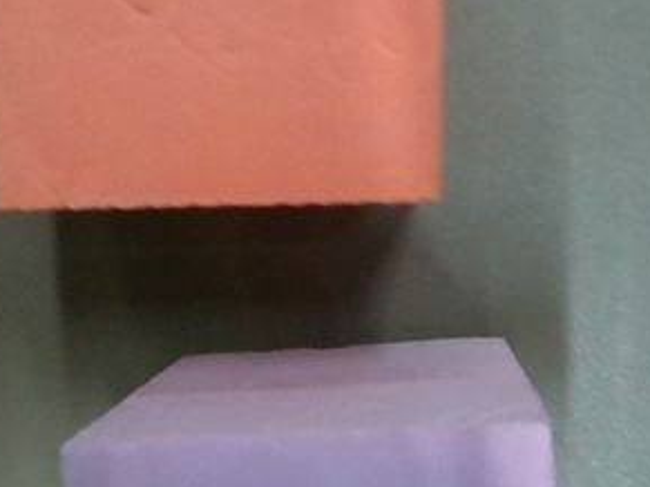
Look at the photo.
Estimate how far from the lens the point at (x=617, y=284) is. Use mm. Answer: approx. 170 mm
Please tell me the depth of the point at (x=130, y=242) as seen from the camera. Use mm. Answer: approx. 177 mm
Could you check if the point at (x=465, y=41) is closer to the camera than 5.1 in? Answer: no
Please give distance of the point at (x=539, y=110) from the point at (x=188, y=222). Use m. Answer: approx. 0.07 m
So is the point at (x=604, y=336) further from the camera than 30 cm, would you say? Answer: no
